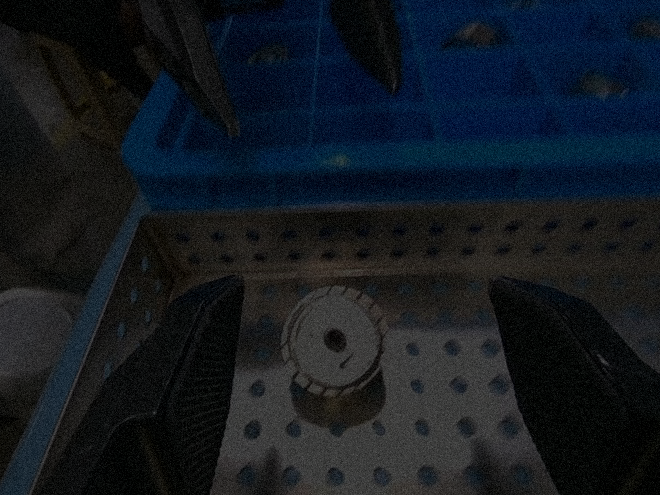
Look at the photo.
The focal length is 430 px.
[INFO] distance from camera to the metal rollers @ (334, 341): 6.2 in
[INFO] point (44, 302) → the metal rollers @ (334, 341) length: 10.5 in
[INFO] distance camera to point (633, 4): 10.5 in
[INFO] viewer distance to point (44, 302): 12.4 in
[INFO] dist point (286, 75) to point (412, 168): 4.9 in
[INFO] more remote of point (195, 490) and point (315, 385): point (315, 385)
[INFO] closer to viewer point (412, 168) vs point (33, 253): point (412, 168)
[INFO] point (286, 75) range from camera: 9.6 in
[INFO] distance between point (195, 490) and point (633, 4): 13.5 in
